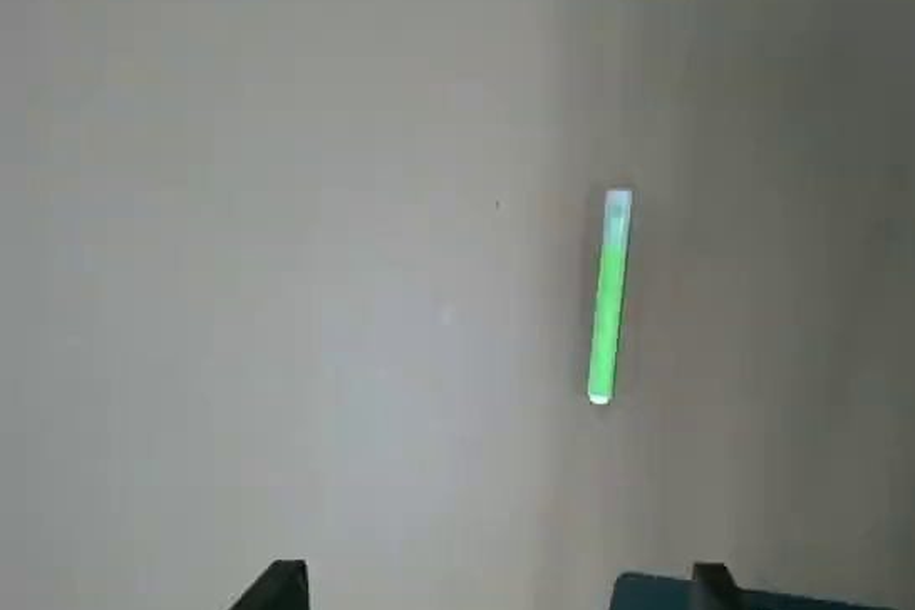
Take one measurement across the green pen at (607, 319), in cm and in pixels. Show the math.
Physical span: about 13.5 cm
Opposite edges: (599, 405), (620, 188)
Apparent span = sqrt((620 - 599)^2 + (405 - 188)^2) = 218 px
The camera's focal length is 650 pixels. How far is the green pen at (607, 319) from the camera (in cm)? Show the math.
Depth = focal length * physical span / apparent span = 650 * 13.5 / 218 = 40.3 cm
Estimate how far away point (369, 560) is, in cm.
45.1
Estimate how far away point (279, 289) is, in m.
0.409
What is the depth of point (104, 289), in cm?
41.1
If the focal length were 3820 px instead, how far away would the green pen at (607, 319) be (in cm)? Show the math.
Depth = focal length * physical span / apparent span = 3820 * 13.5 / 218 = 236.6 cm
